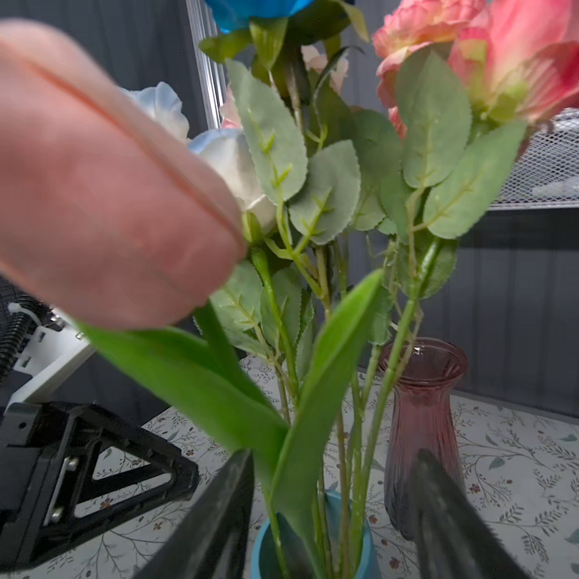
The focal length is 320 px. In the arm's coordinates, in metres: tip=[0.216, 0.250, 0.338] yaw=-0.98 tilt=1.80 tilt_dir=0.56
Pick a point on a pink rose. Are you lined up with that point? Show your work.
Pink rose: pixel (528, 55)
Spot straight below the gripper: below the image
Error right in the image ≈ 0.098 m
Error up in the image ≈ 0.075 m
Image right, in the arm's axes = (cos(yaw), sin(yaw)) = (cos(-0.98), sin(-0.98)) = (0.557, -0.830)
Image up, in the arm's axes = (-sin(yaw), cos(yaw)) = (0.830, 0.557)
Move = error right × image right + error up × image up = 0.098 × (0.557, -0.830) + 0.075 × (0.830, 0.557) = (0.117, -0.040) m
New position = tip + move = (0.216, 0.250) + (0.117, -0.040) = (0.333, 0.210) m
Distance to move = √(0.117² + (-0.040)²) = 0.124 m
Lined up (within 0.02 m)? 0.124 ≥ 0.02, so no
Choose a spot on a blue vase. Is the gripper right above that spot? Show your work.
Blue vase: pixel (268, 559)
Spot straight below the gripper: below the image
Error right in the image ≈ -0.051 m
Error up in the image ≈ 0.077 m
Image right, in the arm's axes = (cos(yaw), sin(yaw)) = (cos(-0.98), sin(-0.98)) = (0.557, -0.830)
Image up, in the arm's axes = (-sin(yaw), cos(yaw)) = (0.830, 0.557)
Move = error right × image right + error up × image up = -0.051 × (0.557, -0.830) + 0.077 × (0.830, 0.557) = (0.036, 0.085) m
New position = tip + move = (0.216, 0.250) + (0.036, 0.085) = (0.252, 0.335) m
Distance to move = √(0.036² + 0.085²) = 0.092 m
Lined up (within 0.02 m)? 0.092 ≥ 0.02, so no
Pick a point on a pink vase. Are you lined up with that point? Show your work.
Pink vase: pixel (422, 419)
Spot straight below the gripper: below the image
Error right in the image ≈ 0.088 m
Error up in the image ≈ 0.234 m
Image right, in the arm's axes = (cos(yaw), sin(yaw)) = (cos(-0.98), sin(-0.98)) = (0.557, -0.830)
Image up, in the arm's axes = (-sin(yaw), cos(yaw)) = (0.830, 0.557)
Move = error right × image right + error up × image up = 0.088 × (0.557, -0.830) + 0.234 × (0.830, 0.557) = (0.243, 0.057) m
New position = tip + move = (0.216, 0.250) + (0.243, 0.057) = (0.459, 0.307) m
Distance to move = √(0.243² + 0.057²) = 0.250 m
Lined up (within 0.02 m)? 0.250 ≥ 0.02, so no
